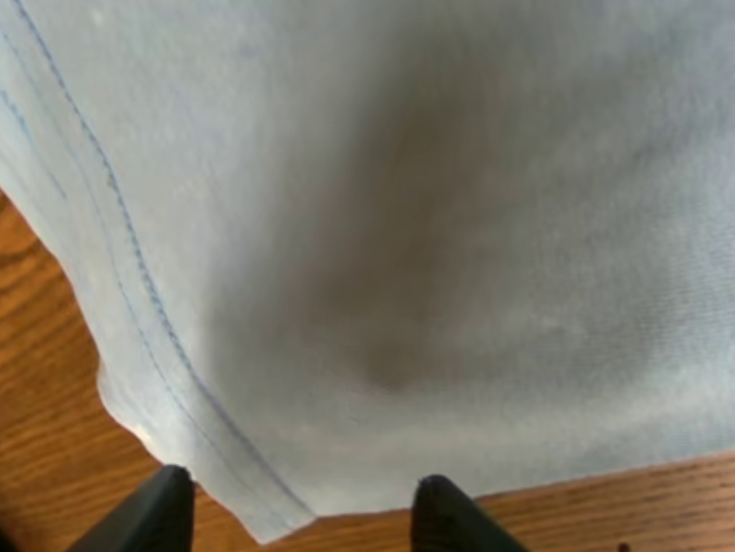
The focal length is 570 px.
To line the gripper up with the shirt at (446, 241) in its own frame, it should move 1.0 inches to the right and 1.4 inches up.
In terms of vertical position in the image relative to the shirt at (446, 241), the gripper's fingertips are further down.
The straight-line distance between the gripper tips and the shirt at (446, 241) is 2.0 inches.
